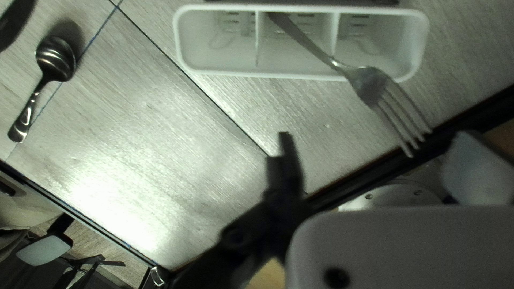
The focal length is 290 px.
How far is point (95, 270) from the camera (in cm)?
214.4
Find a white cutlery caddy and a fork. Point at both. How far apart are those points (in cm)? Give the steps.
White cutlery caddy: at (231, 42), depth ≈ 20.5 cm
Fork: at (381, 93), depth ≈ 16.5 cm
Gap across the image ≈ 9.9 cm
Depth gap = 20.5 - 16.5 = 4.0 cm
Total distance = √(gap across the image² + depth gap²) = √(9.9² + 4.0²) = 10.7 cm
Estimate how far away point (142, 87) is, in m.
0.323
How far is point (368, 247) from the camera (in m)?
0.074
